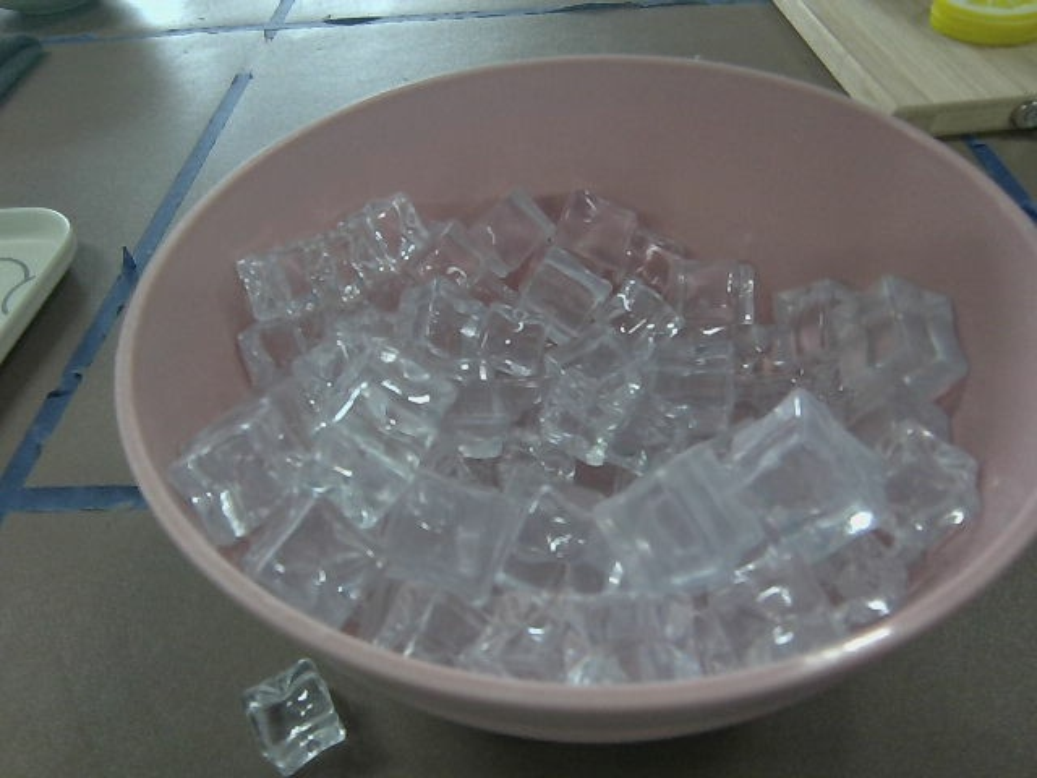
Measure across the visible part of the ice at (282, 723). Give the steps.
Actual span ≈ 2.1 cm
Edge pixels: (256, 738), (330, 698)
Apparent span = √((330 - 256)² + (738 - 698)²) = 84 px
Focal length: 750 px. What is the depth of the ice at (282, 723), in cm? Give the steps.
Depth = focal length · actual span / apparent span = 750 · 2.1 / 84 = 18.8 cm
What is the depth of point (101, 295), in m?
0.329
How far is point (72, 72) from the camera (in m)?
0.496
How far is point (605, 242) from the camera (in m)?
0.242
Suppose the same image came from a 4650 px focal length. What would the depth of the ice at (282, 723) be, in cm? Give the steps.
Depth = focal length · actual span / apparent span = 4650 · 2.1 / 84 = 116.2 cm
